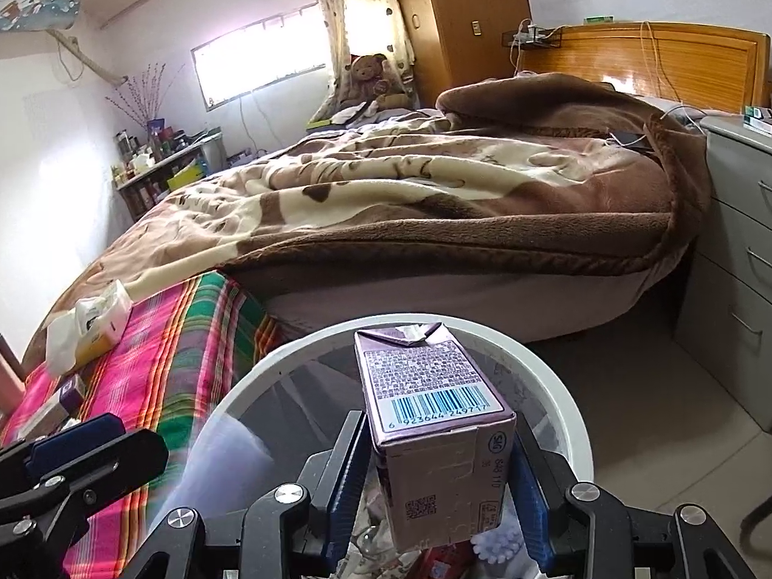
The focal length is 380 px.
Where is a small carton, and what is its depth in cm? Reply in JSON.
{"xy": [441, 424], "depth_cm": 9.2}
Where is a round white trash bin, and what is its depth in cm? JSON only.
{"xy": [529, 386], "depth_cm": 21.8}
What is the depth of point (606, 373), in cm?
82.5
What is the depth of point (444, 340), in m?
0.129
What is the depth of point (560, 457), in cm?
9.2
